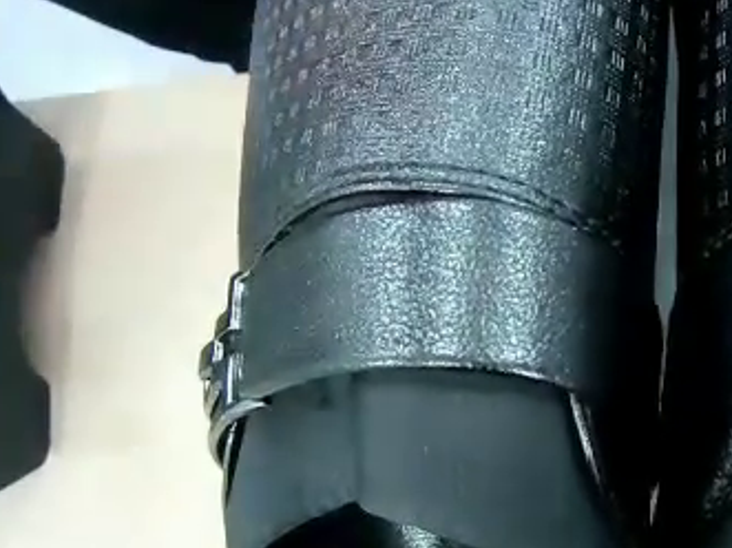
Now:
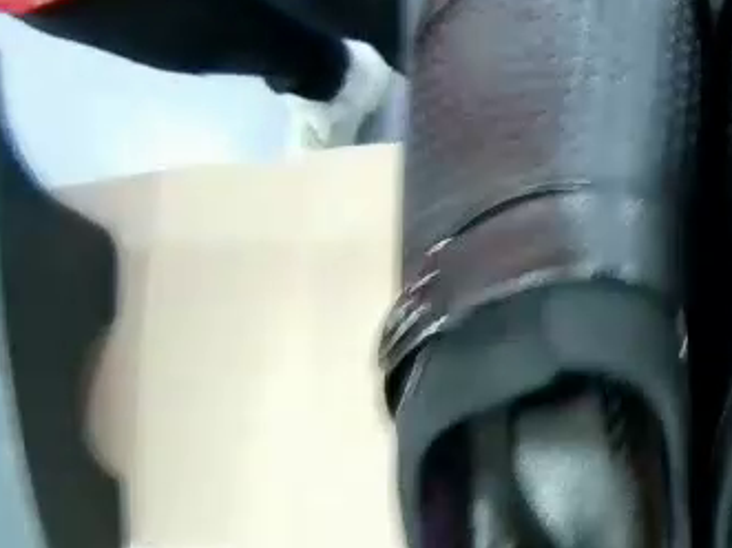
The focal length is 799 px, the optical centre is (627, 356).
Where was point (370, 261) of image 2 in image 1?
hidden
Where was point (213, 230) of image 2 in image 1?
[155, 143]
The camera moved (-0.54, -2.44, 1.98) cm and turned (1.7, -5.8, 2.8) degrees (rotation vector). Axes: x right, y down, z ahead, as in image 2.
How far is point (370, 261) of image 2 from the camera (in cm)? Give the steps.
Match in image 1: hidden, so can't triangulate
Depth ≈ 33.8 cm
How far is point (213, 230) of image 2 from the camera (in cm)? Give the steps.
Match in image 1: (155, 143)
Lens distortion: too large to triangulate
Depth ≈ 34.3 cm
